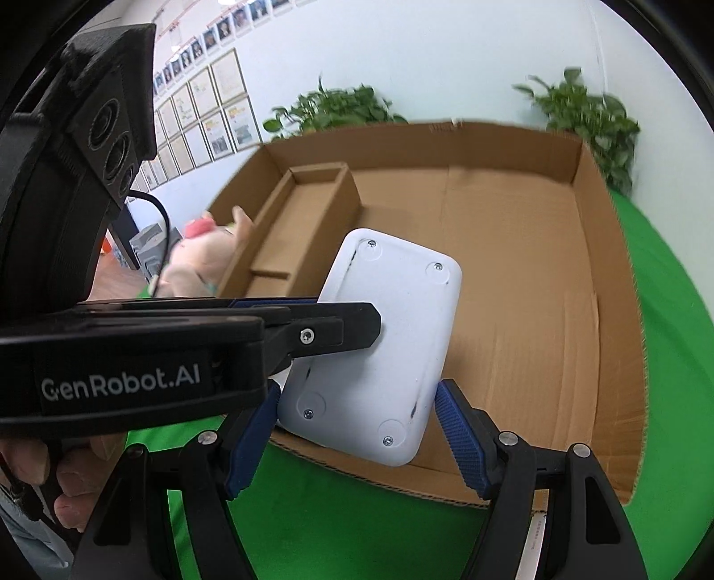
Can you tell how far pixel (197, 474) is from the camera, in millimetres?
approx. 57 millimetres
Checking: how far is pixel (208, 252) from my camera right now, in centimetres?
approx. 23.4 centimetres
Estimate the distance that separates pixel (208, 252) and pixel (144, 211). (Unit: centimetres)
approx. 323.7 centimetres
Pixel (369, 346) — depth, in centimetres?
approx. 11.8 centimetres
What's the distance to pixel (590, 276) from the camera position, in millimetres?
approx. 192 millimetres
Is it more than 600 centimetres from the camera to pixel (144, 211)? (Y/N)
N
